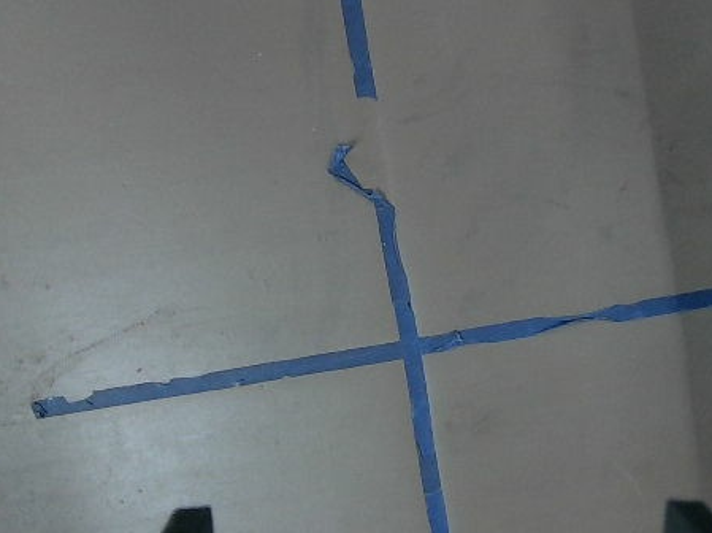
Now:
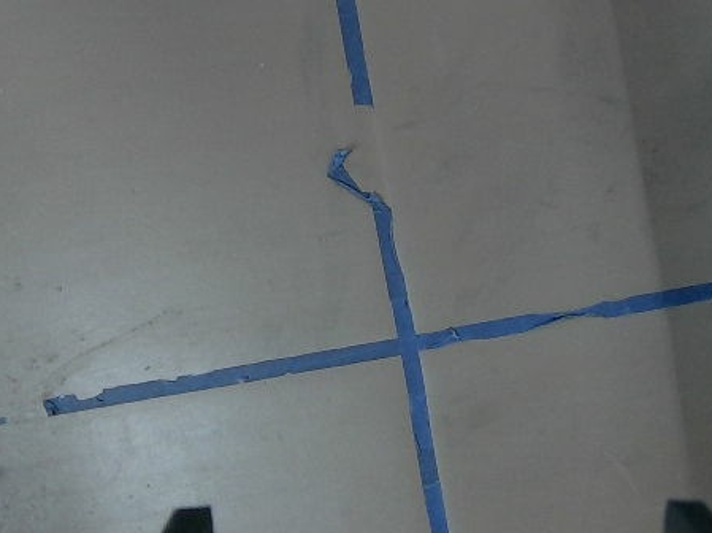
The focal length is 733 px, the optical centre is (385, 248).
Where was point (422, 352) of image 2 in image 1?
[425, 356]
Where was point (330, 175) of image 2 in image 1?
[331, 171]
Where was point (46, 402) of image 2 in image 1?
[34, 404]
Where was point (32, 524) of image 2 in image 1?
[20, 529]
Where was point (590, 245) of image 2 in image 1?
[602, 246]
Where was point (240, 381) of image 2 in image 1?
[235, 384]
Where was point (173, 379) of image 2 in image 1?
[166, 382]
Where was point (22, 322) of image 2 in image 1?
[9, 322]
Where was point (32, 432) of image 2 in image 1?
[19, 435]
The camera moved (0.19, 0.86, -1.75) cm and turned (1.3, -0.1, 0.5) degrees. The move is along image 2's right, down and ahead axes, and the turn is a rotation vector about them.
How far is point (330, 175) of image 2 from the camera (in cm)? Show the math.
In image 1: (331, 171)
Lens distortion: small
With the camera's turn undone = (331, 171) rotated by (-1.3, 0.1, -0.5) degrees = (332, 188)
Parallax in y = 188 − 175 = 13 px
Pixels from centre = 188 − 248 = -60 px
Depth = (focal length × move down − pixels from centre × move ahead) / parallax = (733 × 0.86 − (-60) × (-1.75)) / 13 = (630.38 − 105) / 13 = 525.38 / 13 = 40.4 cm
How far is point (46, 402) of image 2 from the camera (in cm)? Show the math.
In image 1: (34, 404)
Lens distortion: small
With the camera's turn undone = (34, 404) rotated by (-1.3, 0.1, -0.5) degrees = (35, 424)
Parallax in y = 424 − 402 = 22 px
Pixels from centre = 424 − 248 = 176 px
Depth = (focal length × move down − pixels from centre × move ahead) / parallax = (733 × 0.86 − 176 × (-1.75)) / 22 = (630.38 − (-308)) / 22 = 938.38 / 22 = 42.7 cm
